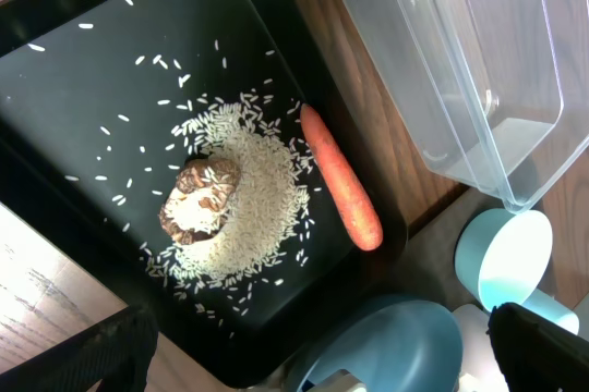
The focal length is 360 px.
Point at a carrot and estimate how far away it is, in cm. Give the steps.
Location: (352, 203)
Opposite edges: (307, 105), (373, 248)
Size in the image = sqrt((373 - 307)^2 + (248 - 105)^2) = 157 px
Actual size ≈ 13.2 cm
Distance = focal length * actual size / size in the image = 360 * 13.2 / 157 = 30.3 cm
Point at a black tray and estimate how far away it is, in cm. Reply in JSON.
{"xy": [55, 93], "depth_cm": 19.8}
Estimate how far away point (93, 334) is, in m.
0.072
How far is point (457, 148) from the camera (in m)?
0.273
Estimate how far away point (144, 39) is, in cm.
21.1
